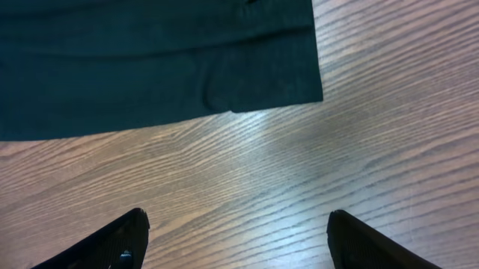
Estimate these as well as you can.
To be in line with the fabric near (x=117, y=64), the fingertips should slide 13 centimetres to the left.
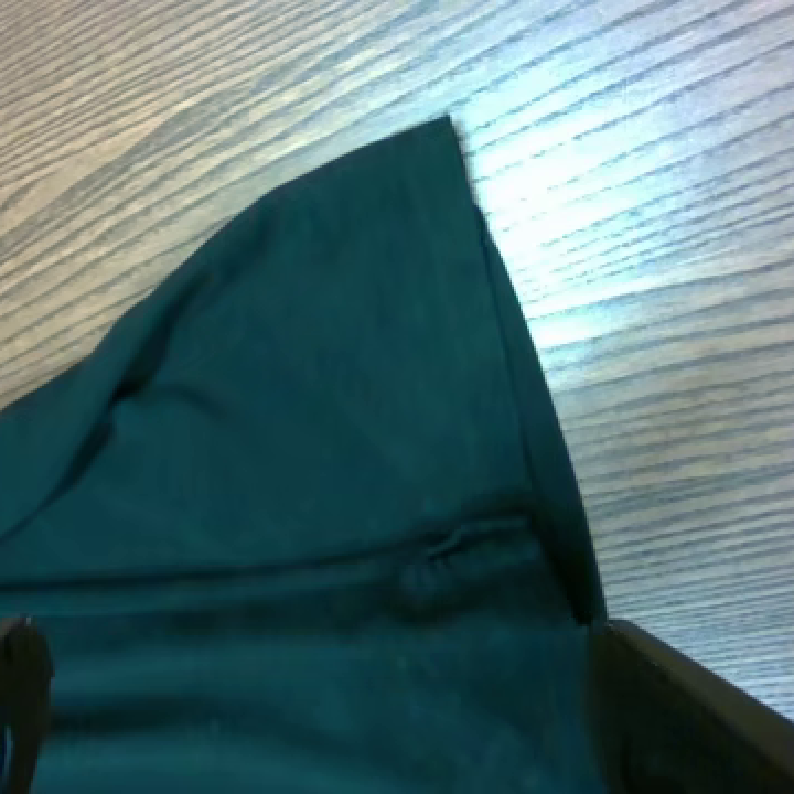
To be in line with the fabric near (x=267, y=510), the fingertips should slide 2 centimetres to the left.
